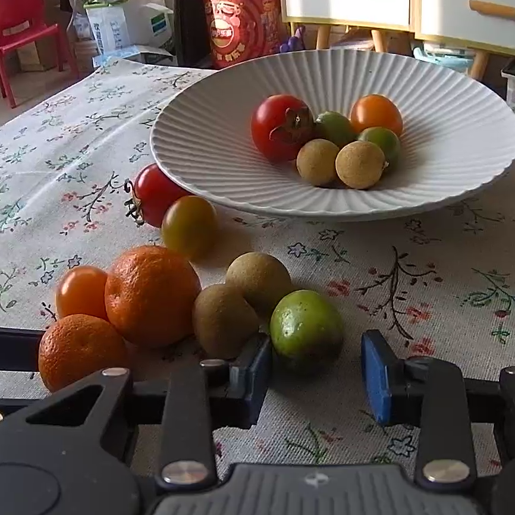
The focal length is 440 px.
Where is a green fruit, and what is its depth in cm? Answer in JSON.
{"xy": [307, 329], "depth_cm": 14.0}
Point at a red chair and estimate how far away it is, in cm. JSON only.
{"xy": [20, 33], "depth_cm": 149.6}
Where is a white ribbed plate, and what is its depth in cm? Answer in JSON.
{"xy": [467, 168], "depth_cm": 20.7}
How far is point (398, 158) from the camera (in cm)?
24.8
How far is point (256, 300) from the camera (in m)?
0.167
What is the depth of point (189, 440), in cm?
6.4
